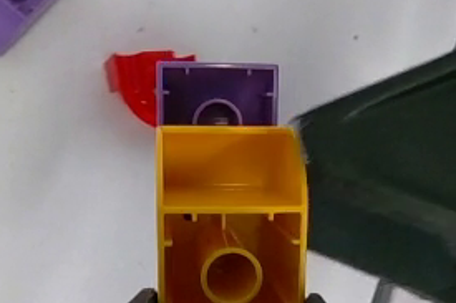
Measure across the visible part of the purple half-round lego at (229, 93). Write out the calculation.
True span ≈ 3.1 cm
Edges: (158, 93), (277, 93)
Span in pixels = 277 - 158 = 119 px
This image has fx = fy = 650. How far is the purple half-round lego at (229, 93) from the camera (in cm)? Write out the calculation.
Depth = focal length * true span / span in pixels = 650 * 3.1 / 119 = 16.9 cm
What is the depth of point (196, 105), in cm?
16.8
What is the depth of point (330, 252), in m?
0.207
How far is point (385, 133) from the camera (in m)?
0.115
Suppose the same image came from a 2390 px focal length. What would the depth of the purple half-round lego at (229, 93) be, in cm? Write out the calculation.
Depth = focal length * true span / span in pixels = 2390 * 3.1 / 119 = 62.3 cm
